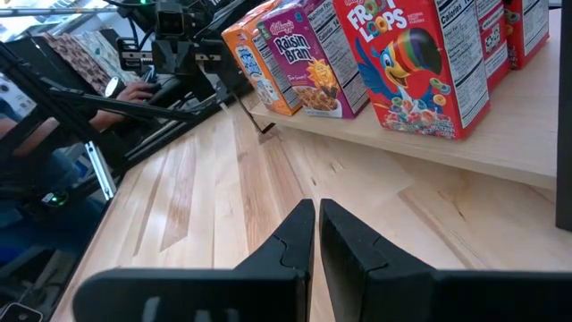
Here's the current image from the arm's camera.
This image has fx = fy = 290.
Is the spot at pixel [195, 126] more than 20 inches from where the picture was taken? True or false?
True.
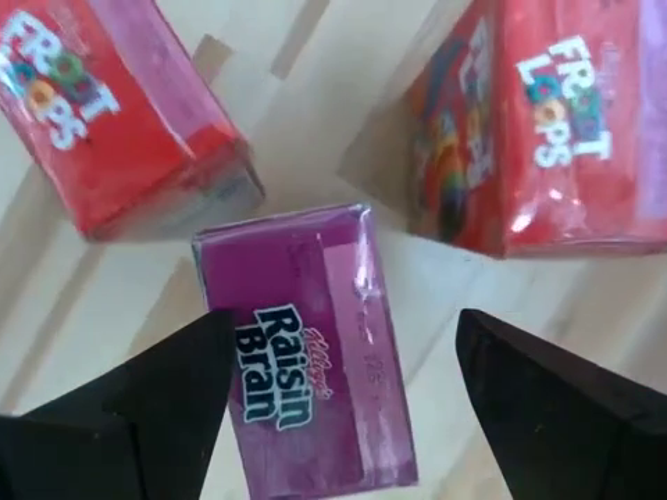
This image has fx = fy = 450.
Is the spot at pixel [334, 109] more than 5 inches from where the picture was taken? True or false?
True.
